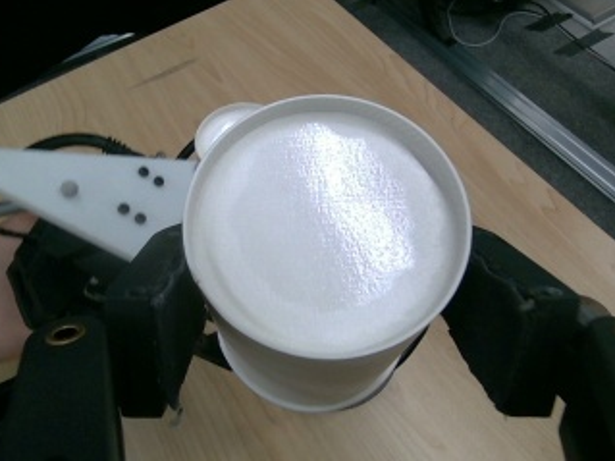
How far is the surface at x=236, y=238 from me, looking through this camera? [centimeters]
8.6 centimeters
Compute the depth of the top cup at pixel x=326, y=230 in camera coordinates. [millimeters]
86 millimeters
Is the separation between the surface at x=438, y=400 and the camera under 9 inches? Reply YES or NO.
NO
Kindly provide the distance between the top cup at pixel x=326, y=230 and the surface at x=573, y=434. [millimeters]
54 millimeters
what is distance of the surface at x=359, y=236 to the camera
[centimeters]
8.6 centimeters
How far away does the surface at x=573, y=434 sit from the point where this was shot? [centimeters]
7.0 centimeters
